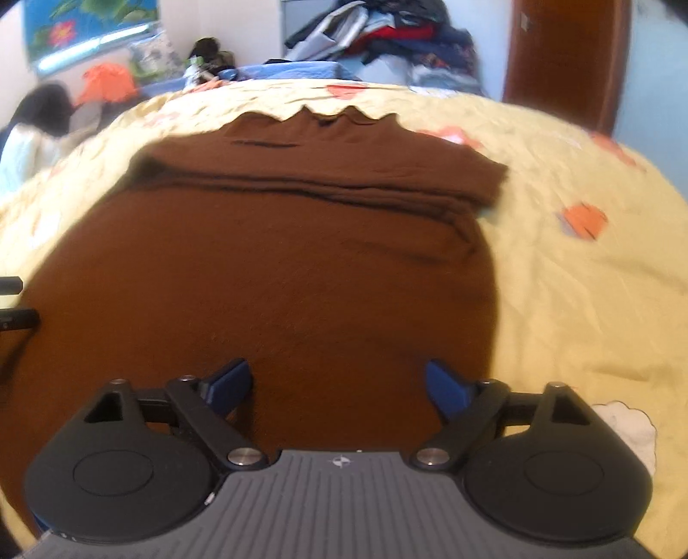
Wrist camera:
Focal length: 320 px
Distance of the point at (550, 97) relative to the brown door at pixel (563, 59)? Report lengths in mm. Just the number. 351
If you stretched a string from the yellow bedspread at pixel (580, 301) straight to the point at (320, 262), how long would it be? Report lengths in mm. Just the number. 186
